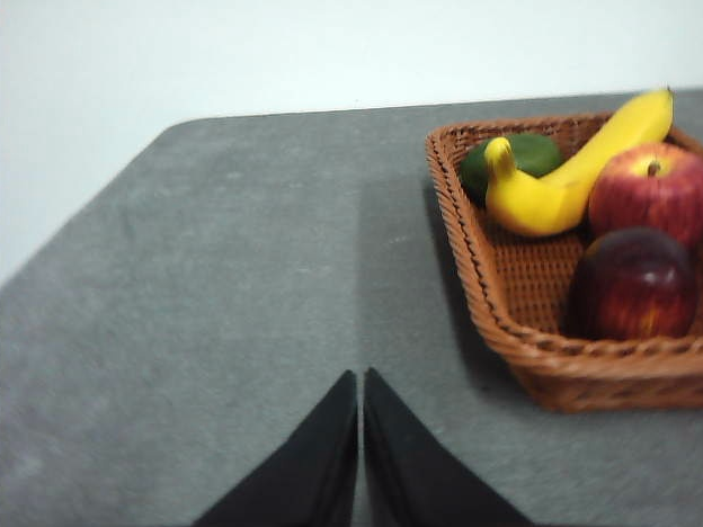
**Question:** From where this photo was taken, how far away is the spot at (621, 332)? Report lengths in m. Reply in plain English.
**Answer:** From the viewpoint of this photo, the spot at (621, 332) is 0.246 meters away.

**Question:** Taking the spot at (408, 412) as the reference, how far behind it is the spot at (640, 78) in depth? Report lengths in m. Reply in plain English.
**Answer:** Behind the spot at (408, 412), at a greater camera distance, sits the spot at (640, 78), by 0.573 meters.

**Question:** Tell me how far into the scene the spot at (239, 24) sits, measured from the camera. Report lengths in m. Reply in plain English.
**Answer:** In camera coordinates, the spot at (239, 24) has a depth of 0.639 meters.

